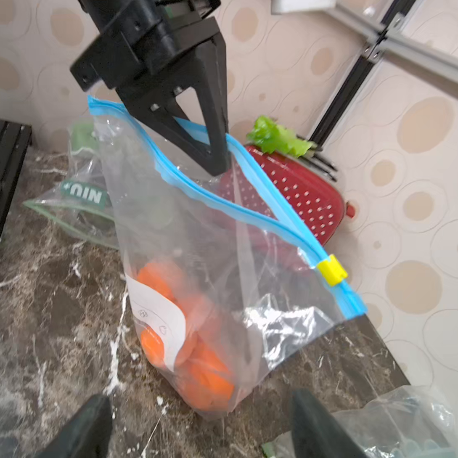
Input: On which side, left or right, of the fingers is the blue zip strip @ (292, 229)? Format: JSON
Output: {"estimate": "right"}
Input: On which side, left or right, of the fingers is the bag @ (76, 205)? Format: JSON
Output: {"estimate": "left"}
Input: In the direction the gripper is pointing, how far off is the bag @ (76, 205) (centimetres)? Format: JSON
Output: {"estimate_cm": 34}
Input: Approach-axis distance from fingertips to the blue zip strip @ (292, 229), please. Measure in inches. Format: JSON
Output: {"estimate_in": 4}
